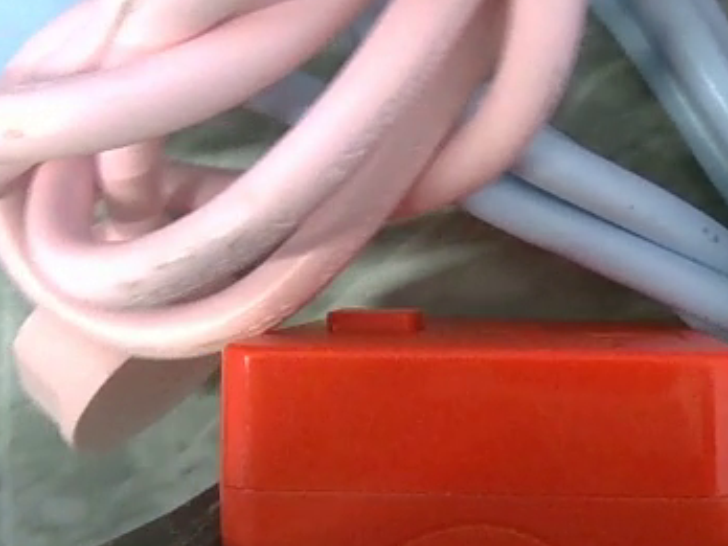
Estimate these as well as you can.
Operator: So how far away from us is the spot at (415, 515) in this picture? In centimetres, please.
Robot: 9
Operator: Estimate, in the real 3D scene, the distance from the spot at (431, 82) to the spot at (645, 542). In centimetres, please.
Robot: 5
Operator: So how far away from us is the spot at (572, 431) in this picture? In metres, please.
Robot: 0.09
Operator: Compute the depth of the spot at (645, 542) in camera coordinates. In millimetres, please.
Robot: 89
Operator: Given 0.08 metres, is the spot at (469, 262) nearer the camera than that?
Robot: No.
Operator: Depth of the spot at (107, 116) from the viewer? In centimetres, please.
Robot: 9
